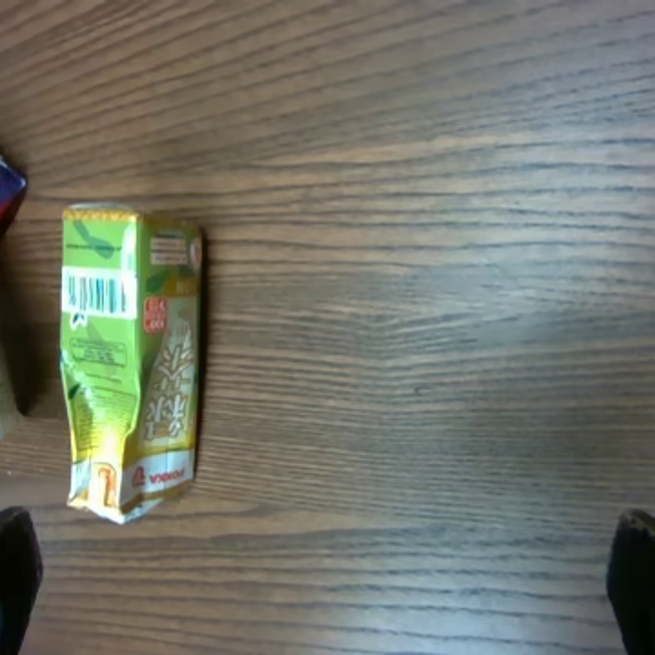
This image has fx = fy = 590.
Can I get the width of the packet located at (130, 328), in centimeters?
Roughly 5.9 cm.
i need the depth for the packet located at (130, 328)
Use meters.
That's 0.242 m.
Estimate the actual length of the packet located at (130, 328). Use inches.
5.3 in or so.
